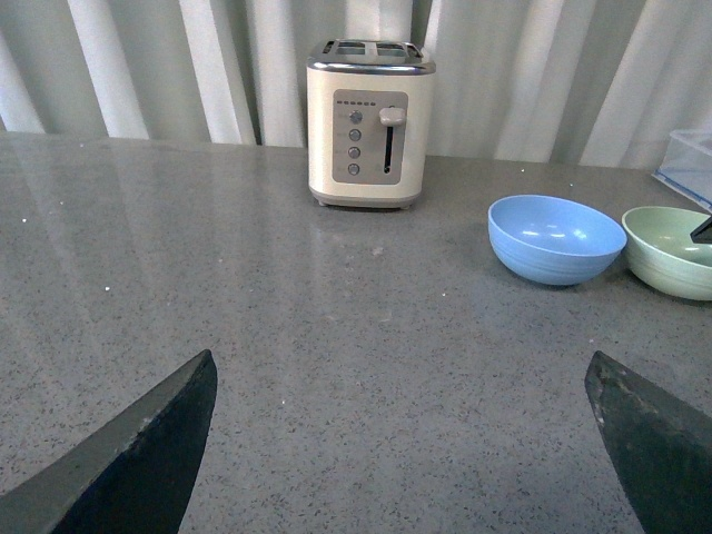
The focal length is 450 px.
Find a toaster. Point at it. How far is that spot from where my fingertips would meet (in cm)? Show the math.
Where the fingertips would meet: pixel (394, 367), depth ≈ 10.2 cm
Toaster: pixel (369, 88), depth ≈ 48.5 cm
Forward = object depth − fingertip depth = 48.5 − 10.2 = 38.3 cm
Right of the fingertips ≈ 0.7 cm
Down from the fingertips ≈ -22.5 cm
Total distance = √(forward² + right² + down²) = √(38.3² + 0.7² + (-22.5)²) = 44.4 cm
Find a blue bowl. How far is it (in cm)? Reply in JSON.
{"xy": [535, 228], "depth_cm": 50.6}
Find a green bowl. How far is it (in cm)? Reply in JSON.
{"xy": [651, 228], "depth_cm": 49.7}
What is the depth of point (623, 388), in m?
0.088
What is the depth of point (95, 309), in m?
0.394
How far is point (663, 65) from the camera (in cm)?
69.1
